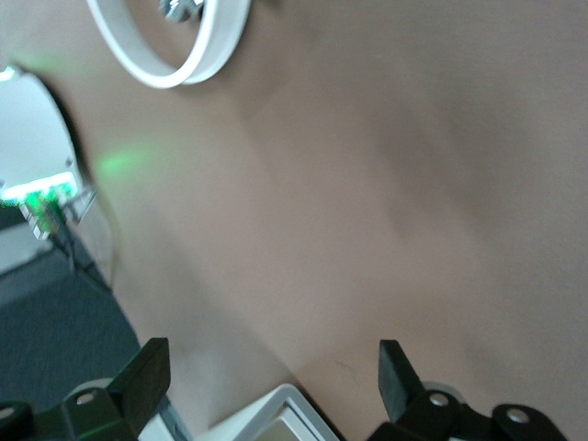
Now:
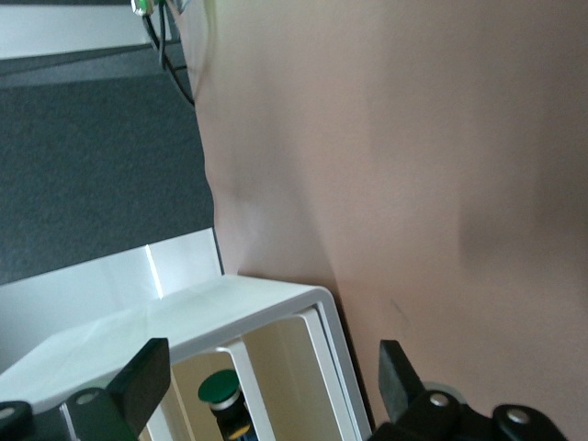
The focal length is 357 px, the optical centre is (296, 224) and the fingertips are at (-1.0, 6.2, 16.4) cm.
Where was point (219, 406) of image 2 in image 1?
out of view
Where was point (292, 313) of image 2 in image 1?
[269, 421]
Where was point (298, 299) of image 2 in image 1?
[268, 405]
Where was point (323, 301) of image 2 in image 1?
[291, 395]
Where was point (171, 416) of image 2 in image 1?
out of view
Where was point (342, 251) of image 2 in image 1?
[286, 345]
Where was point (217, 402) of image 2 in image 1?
out of view
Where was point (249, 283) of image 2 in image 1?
[222, 425]
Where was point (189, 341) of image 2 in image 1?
out of view
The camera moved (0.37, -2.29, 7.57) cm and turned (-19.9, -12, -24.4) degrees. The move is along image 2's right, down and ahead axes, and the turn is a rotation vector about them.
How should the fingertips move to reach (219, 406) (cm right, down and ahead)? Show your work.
Same point in image 1: out of view, so can't triangulate
Depth: about 30.0 cm
Right of the camera: about -6.6 cm
Down from the camera: about 15.4 cm
From the fingertips = (right, down, depth) - fingertips = (-6.6, 15.4, 30.0) - (-1.0, 6.2, 16.4) = (-5.6, 9.2, 13.6) cm
Between the fingers? no
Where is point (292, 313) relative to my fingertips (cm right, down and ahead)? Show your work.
Same point in image 1: (269, 421)
Lens distortion: small
Without the rotation = (269, 421) rotated by (19.9, 12, 24.4) degrees = (296, 272)
Disparity in y = 272 - 313 = -41 px
Pixels from centre = 272 - 224 = 48 px
Depth = (focal length * move down - pixels from centre * move ahead) / disparity = (357 * (-2.29) - 48 * 7.57) / (-41) = (-817.53 - 363.36) / (-41) = -1180.89 / (-41) = 28.8 cm
Right of the camera = (x - centre x) * depth / focal length = (292 - 296) * 28.8 / 357 = -0.3 cm
Down from the camera = (y - centre y) * depth / focal length = (313 - 224) * 28.8 / 357 = 7.2 cm
From the fingertips = (right, down, depth) - fingertips = (-0.3, 7.2, 28.8) - (-1.0, 6.2, 16.4) = (0.7, 1.0, 12.4) cm
Between the fingers? no
